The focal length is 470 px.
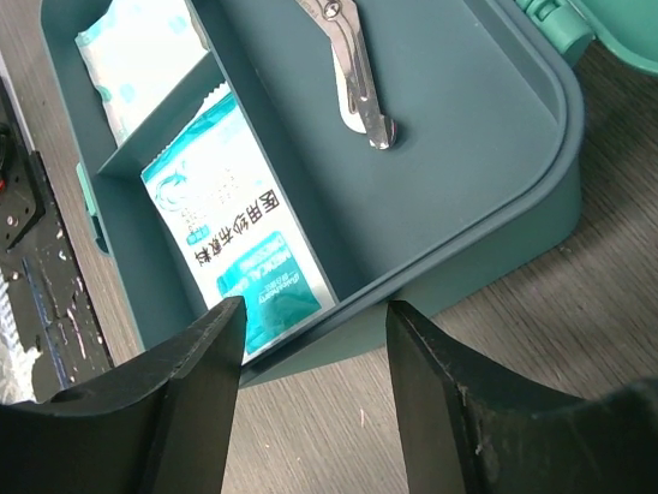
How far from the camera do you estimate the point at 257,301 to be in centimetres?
16.2

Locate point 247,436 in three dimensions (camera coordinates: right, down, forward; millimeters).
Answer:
(-52, 121, 298)

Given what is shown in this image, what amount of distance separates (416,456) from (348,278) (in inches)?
2.38

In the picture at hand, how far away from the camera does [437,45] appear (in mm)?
147

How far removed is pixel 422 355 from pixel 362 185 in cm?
7.4

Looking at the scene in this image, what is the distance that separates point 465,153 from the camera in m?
0.14

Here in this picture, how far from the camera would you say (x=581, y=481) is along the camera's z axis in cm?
4.5

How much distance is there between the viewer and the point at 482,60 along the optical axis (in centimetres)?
14.0

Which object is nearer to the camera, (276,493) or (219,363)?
(219,363)

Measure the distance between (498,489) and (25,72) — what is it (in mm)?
583

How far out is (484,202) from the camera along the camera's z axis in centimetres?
13.6

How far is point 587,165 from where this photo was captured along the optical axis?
0.707 feet

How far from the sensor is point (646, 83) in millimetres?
207

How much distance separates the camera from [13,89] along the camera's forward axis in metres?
0.50

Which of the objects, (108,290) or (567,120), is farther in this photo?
(108,290)

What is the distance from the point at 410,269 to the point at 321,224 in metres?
0.04

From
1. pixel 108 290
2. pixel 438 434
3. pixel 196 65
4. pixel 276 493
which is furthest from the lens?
pixel 108 290

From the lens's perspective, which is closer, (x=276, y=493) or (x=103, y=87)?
(x=103, y=87)

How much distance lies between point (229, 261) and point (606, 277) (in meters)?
0.16

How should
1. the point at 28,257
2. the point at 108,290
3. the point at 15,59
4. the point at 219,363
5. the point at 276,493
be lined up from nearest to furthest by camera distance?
the point at 219,363, the point at 276,493, the point at 108,290, the point at 28,257, the point at 15,59

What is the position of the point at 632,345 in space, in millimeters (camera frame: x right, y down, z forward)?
(129, 42, 200)

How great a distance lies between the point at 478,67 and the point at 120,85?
160 mm

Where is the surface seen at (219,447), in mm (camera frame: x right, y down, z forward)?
(-26, 47, 110)
